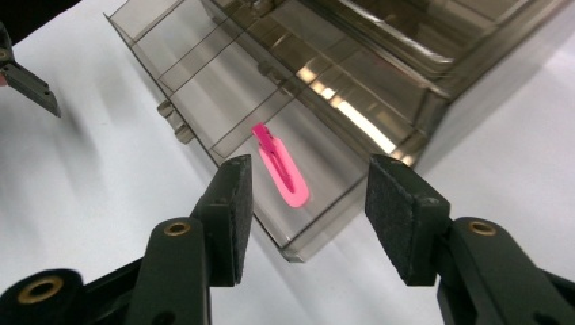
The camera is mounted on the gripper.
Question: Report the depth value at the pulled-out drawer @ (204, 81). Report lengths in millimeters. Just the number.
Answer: 253

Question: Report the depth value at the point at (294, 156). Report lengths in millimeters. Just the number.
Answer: 206

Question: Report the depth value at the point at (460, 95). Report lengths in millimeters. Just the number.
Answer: 92

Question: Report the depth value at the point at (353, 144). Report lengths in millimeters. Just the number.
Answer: 200

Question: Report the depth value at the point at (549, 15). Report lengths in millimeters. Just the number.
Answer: 97

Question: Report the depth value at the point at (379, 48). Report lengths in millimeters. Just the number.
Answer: 108

